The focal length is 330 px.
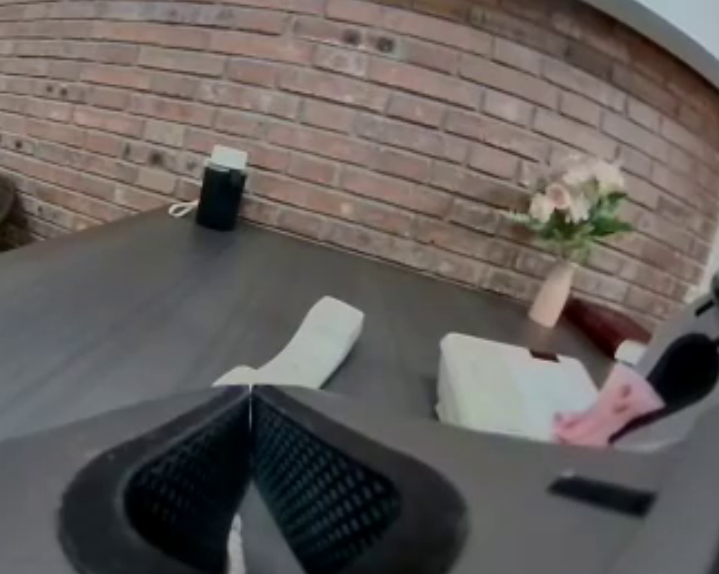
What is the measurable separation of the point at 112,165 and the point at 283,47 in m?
0.513

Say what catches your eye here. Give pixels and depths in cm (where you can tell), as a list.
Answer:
- pink cloth (611, 410)
- black cylinder speaker (223, 187): 55.1 cm

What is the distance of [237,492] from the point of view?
10.1 centimetres

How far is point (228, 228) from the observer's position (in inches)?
23.55

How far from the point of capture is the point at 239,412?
0.100 metres

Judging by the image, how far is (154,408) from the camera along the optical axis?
0.277 ft

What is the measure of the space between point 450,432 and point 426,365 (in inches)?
12.41

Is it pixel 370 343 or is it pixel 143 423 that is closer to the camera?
pixel 143 423

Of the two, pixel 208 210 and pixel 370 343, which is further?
pixel 208 210

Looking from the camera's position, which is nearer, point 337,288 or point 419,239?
point 337,288

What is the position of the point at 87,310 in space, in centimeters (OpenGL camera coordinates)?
(-24.2, -3.3, -24.3)

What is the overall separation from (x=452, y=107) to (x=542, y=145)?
0.712 feet

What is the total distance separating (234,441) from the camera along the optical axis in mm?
98

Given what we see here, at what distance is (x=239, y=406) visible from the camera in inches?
3.91

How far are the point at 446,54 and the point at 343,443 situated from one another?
0.758 metres

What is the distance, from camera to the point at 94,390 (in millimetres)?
182

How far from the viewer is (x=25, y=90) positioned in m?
0.518

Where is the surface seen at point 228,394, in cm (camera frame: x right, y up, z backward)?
(-3.9, -3.5, -10.0)
